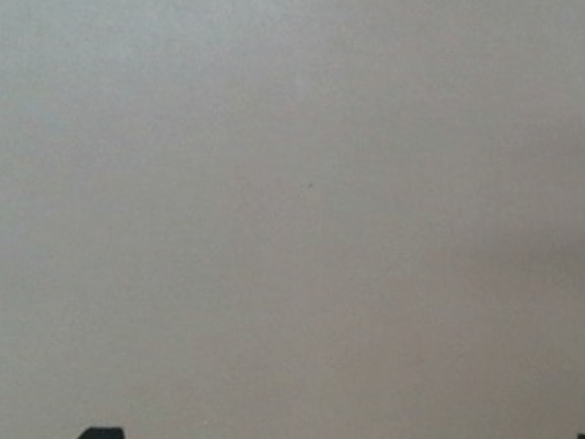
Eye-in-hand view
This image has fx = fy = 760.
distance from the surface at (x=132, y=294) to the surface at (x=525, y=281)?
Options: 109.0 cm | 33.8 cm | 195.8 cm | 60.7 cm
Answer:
33.8 cm
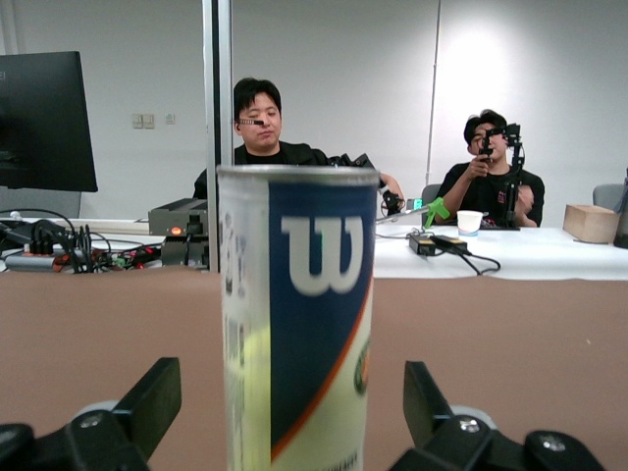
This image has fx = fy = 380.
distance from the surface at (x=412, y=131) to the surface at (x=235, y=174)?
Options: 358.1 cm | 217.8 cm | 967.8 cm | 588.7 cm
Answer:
358.1 cm
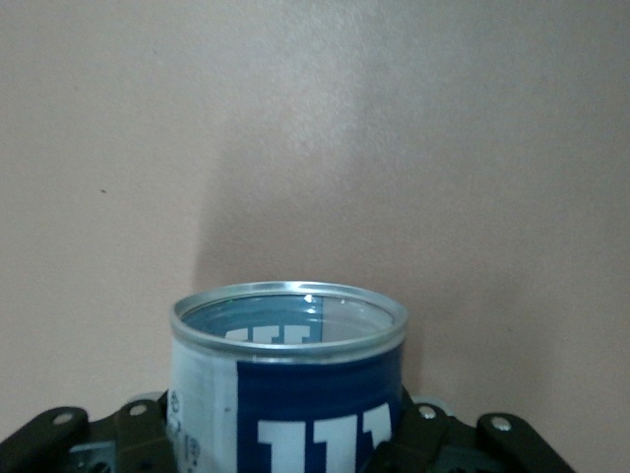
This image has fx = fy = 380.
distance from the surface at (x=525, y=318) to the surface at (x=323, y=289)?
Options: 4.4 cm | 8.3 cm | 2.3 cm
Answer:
8.3 cm
